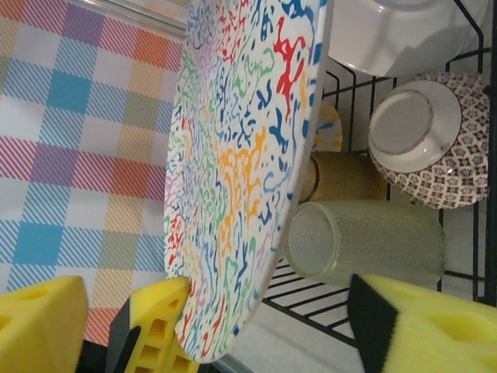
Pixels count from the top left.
Query: Pushing the white dish at [399, 25] from its right side in the image, would it travel toward the middle or the edge of the photo?
Result: The middle
Query: Were the photo reflected across its horizontal midline, where would the brown-patterned bowl at [427, 137] end up, right or left?
Result: Right
Query: If the camera pans right, does the brown-patterned bowl at [427, 137] leave the frame earlier or later than whatever is at the centre right now?
Result: Later
